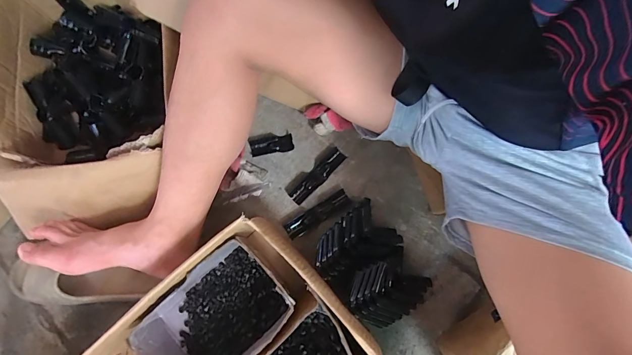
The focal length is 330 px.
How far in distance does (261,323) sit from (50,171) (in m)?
0.40

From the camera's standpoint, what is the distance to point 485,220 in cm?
45.5

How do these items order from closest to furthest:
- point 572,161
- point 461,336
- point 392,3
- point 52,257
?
point 392,3 → point 572,161 → point 52,257 → point 461,336

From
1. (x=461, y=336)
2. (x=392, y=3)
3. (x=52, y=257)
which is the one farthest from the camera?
(x=461, y=336)

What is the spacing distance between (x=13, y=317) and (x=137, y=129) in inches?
15.20

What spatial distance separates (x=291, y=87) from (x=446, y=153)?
0.31 metres

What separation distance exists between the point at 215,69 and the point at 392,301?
41.5cm

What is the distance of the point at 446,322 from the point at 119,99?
0.70 m

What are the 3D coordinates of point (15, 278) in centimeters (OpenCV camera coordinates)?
(-49.0, 16.5, 54.2)

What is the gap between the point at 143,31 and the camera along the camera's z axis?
0.61 m

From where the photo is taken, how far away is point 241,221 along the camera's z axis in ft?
1.58

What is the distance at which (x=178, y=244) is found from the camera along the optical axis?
1.686ft

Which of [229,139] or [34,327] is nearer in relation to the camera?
[229,139]

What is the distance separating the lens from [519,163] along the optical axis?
419mm

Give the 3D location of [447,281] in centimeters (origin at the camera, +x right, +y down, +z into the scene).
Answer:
(23.9, 18.9, 60.5)

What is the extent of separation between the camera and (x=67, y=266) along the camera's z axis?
0.47m

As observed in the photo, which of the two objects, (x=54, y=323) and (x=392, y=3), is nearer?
(x=392, y=3)

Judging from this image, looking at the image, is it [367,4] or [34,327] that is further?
[34,327]

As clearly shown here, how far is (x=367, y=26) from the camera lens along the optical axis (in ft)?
1.39

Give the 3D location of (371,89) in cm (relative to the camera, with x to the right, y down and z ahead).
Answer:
(7.7, -12.3, 46.1)

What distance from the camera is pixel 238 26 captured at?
38.6cm

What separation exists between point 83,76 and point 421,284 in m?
0.68

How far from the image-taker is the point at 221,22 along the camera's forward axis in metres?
0.38
